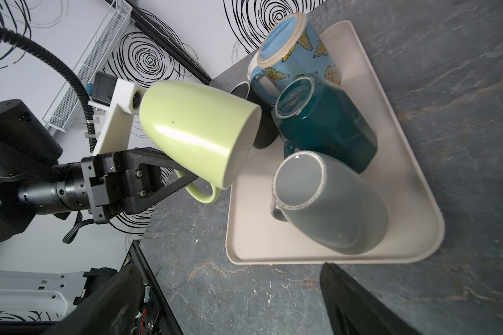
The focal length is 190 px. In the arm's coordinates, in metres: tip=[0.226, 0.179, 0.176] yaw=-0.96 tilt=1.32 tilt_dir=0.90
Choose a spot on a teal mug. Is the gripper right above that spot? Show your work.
Teal mug: pixel (324, 125)
Where the gripper would land: (356, 304)
Gap right in the image ≈ 0.058 m (measured in the arm's xy plane; from this camera angle, the point appears left of the landing spot)
Gap up in the image ≈ 0.122 m
Image right, in the arm's axes = (cos(yaw), sin(yaw)) = (cos(-0.96), sin(-0.96)) = (0.574, -0.819)
Image up, in the arm's axes = (-sin(yaw), cos(yaw)) = (0.819, 0.574)
Move = gap right × image right + gap up × image up = 0.058 × (0.574, -0.819) + 0.122 × (0.819, 0.574) = (0.133, 0.023) m
Goal = tip + move = (0.226, 0.179) + (0.133, 0.023) = (0.359, 0.202) m
Length of the move = √(0.133² + 0.023²) = 0.135 m
Lined up (within 0.02 m)? 0.135 ≥ 0.02, so no
